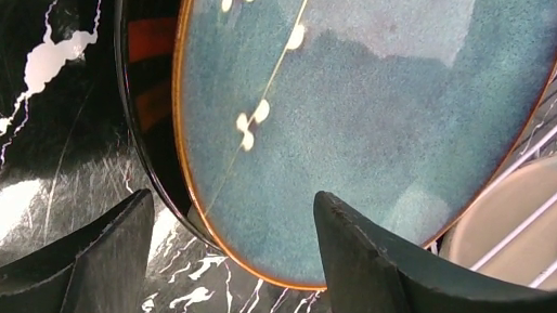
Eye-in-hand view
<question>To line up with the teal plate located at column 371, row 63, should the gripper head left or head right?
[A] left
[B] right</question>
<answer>[B]</answer>
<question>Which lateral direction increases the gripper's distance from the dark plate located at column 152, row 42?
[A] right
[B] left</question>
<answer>[A]</answer>
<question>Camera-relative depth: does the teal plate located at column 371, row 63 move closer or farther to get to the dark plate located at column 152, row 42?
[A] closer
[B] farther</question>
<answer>[A]</answer>
